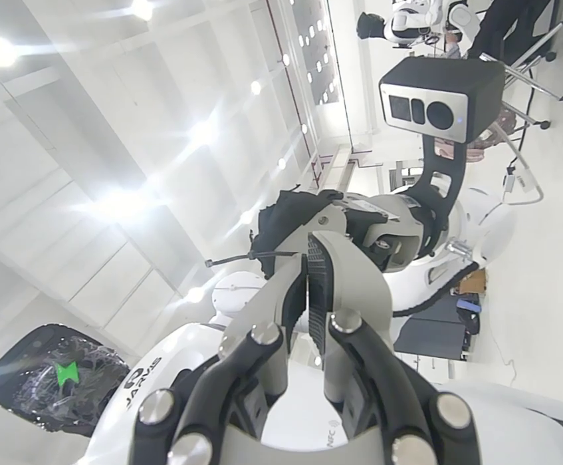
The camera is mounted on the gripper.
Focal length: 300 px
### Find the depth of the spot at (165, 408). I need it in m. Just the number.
0.07

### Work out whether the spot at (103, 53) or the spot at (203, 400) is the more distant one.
spot at (103, 53)

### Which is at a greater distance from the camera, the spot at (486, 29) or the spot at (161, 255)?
spot at (161, 255)

